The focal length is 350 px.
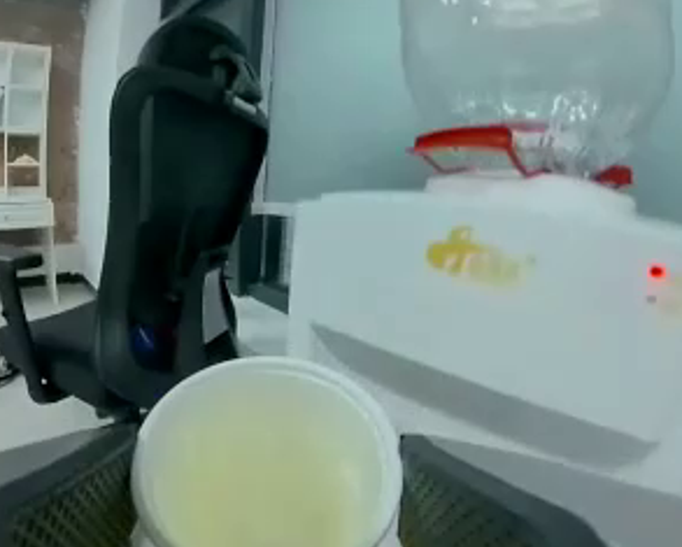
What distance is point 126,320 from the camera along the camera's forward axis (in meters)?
0.542

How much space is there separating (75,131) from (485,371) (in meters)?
2.988

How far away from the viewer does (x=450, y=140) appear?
25.5 centimetres

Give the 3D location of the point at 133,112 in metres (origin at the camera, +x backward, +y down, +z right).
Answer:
(-0.414, -0.231, -0.283)

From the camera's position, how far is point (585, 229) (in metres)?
0.156

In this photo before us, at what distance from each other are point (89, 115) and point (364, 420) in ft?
8.747

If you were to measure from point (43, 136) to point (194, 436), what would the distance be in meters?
2.828

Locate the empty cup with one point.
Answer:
(268, 478)

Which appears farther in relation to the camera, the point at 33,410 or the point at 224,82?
the point at 33,410

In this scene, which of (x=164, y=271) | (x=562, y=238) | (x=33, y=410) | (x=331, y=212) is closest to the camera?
(x=562, y=238)

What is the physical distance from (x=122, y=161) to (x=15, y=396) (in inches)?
46.30

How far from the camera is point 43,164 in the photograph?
6.144 feet

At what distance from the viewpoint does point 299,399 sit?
99mm

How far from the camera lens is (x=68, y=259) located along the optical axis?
86.75 inches

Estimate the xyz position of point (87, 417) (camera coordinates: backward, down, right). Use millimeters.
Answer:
(-934, 496, -826)

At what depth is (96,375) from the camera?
1.726 ft

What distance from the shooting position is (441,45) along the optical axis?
0.807 ft

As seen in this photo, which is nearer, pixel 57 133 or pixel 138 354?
pixel 138 354
